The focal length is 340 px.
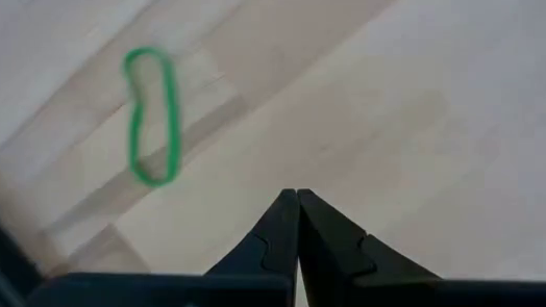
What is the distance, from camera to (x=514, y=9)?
168 mm

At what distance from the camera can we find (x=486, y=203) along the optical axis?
0.182 m

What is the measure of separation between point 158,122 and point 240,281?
0.160 m

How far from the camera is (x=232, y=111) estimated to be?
0.587 feet

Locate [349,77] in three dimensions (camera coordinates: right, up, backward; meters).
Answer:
(0.039, 0.039, -0.175)

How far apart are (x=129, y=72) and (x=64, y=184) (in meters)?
0.076

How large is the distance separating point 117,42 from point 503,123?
0.674ft

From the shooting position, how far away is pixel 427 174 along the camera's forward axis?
18.0 centimetres

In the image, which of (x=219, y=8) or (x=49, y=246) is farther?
(x=49, y=246)

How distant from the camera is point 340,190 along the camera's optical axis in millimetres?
183

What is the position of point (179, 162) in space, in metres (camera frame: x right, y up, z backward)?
(-0.051, -0.005, -0.183)

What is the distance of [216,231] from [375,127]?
10.3 centimetres

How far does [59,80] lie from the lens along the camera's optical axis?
0.179 m

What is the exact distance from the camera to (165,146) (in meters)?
0.182

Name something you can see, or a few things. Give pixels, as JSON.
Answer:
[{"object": "green band", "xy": [152, 117]}]

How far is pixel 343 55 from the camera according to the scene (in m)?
0.173
